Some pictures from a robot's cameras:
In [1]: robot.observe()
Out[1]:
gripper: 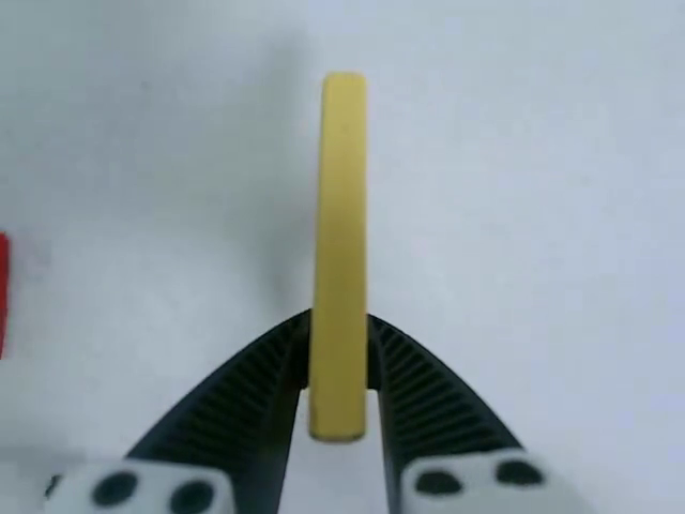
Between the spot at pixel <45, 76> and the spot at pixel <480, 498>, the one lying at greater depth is the spot at pixel <45, 76>.
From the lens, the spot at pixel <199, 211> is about 6.1in away.
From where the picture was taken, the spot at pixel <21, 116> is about 5.7in away.
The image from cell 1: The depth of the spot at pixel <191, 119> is 5.5in.
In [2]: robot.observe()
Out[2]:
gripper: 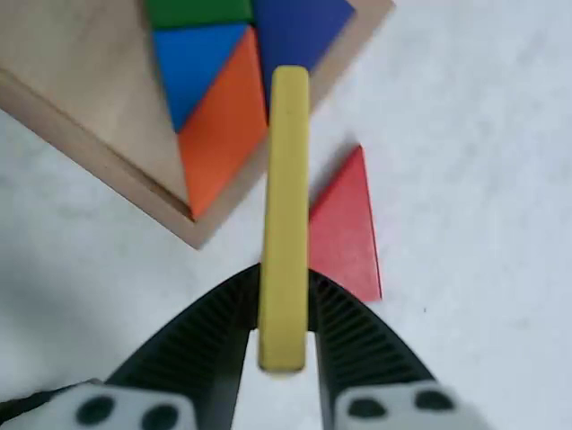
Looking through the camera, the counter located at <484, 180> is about 6.7in away.
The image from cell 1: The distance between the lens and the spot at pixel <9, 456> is 9.1in.
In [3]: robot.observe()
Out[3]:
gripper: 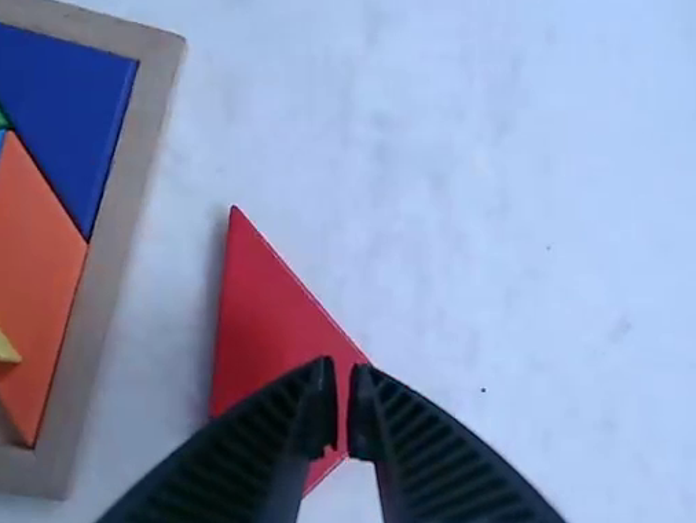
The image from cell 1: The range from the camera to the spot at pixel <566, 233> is 6.3in.
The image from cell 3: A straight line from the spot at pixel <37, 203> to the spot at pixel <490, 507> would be 5.0in long.
